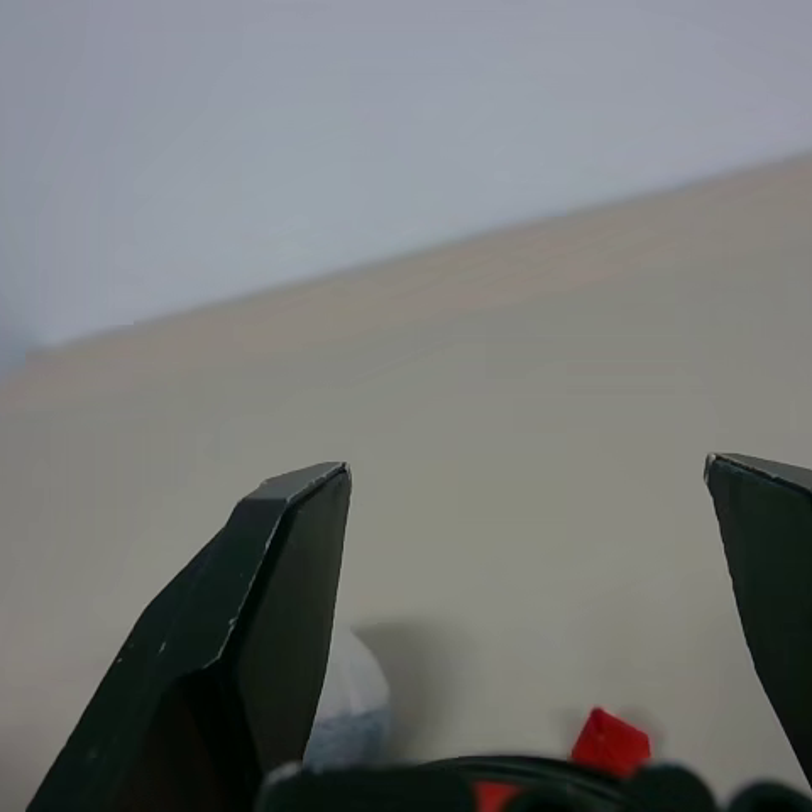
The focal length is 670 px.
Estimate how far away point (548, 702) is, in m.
0.22
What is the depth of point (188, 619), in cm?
6.2
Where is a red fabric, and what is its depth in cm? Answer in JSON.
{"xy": [611, 745], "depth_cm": 18.8}
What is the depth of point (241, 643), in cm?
6.1
